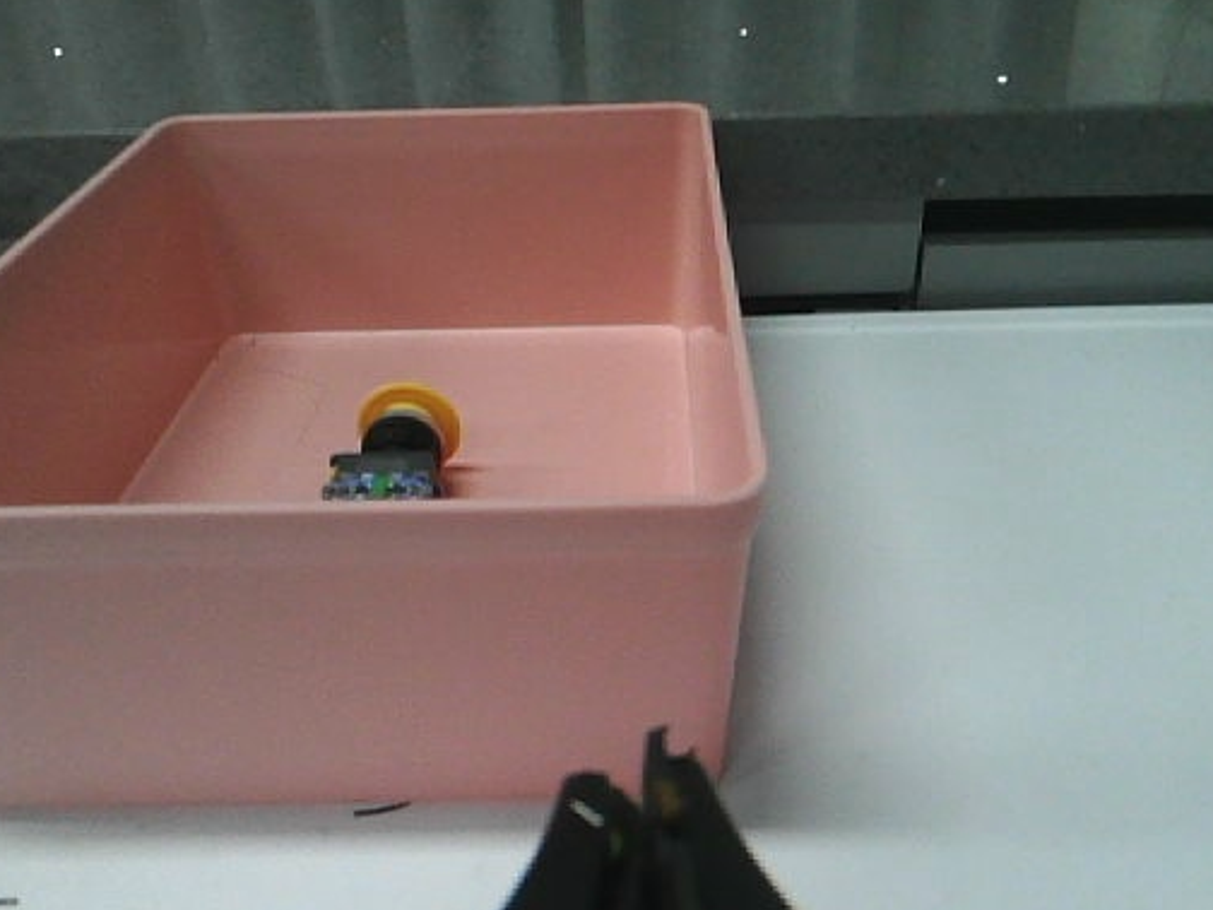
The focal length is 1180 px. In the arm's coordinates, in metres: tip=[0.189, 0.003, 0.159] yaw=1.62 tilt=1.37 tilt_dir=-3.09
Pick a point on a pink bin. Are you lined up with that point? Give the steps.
Pink bin: at (314, 624)
Going straight down, the gripper lands: below the image
Error right in the image: about -0.079 m
Error up in the image: about 0.147 m
Image right, in the arm's axes = (cos(yaw), sin(yaw)) = (cos(1.62), sin(1.62)) = (-0.049, 0.999)
Image up, in the arm's axes = (-sin(yaw), cos(yaw)) = (-0.999, -0.049)
Move = error right * image right + error up * image up = -0.079 * (-0.049, 0.999) + 0.147 * (-0.999, -0.049) = (-0.143, -0.086) m
Goal = tip + move = (0.189, 0.003) + (-0.143, -0.086) = (0.046, -0.083) m
Distance to move = sqrt((-0.143)^2 + (-0.086)^2) = 0.167 m
Lined up (within 0.02 m)? 0.167 >= 0.02, so no
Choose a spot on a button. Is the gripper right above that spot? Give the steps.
Button: at (395, 448)
Going straight down, the gripper lands: below the image
Error right in the image: about -0.088 m
Error up in the image: about 0.295 m
Image right, in the arm's axes = (cos(yaw), sin(yaw)) = (cos(1.62), sin(1.62)) = (-0.049, 0.999)
Image up, in the arm's axes = (-sin(yaw), cos(yaw)) = (-0.999, -0.049)
Move = error right * image right + error up * image up = -0.088 * (-0.049, 0.999) + 0.295 * (-0.999, -0.049) = (-0.290, -0.102) m
Goal = tip + move = (0.189, 0.003) + (-0.290, -0.102) = (-0.101, -0.099) m
Distance to move = sqrt((-0.290)^2 + (-0.102)^2) = 0.307 m
Lined up (within 0.02 m)? 0.307 >= 0.02, so no
